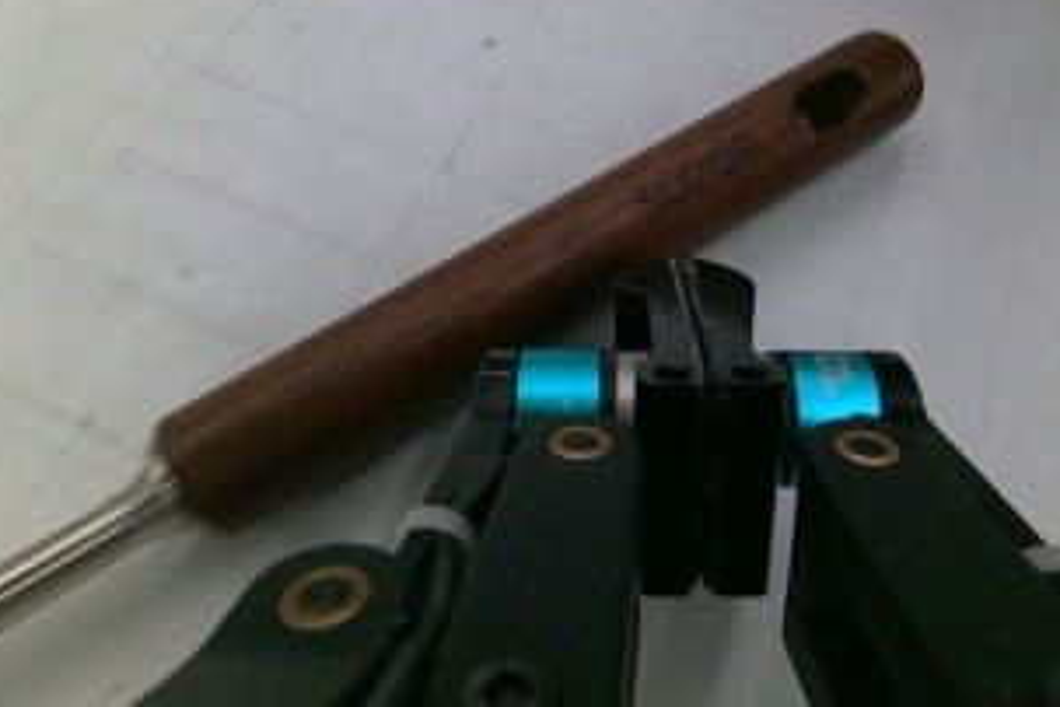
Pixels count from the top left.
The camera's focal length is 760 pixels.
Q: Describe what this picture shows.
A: A utensil with a brown wooden handle and a metal shaft lies on a pale surface, with a black robot gripper with bright blue parts in front of it.
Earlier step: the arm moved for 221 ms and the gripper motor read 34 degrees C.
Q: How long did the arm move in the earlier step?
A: The arm moved for 221 ms.
Q: Tell me the actual length of the handle at (564, 267).
A: ~0.127 meters.
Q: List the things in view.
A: wooden-handled utensil, robot gripper, pale surface
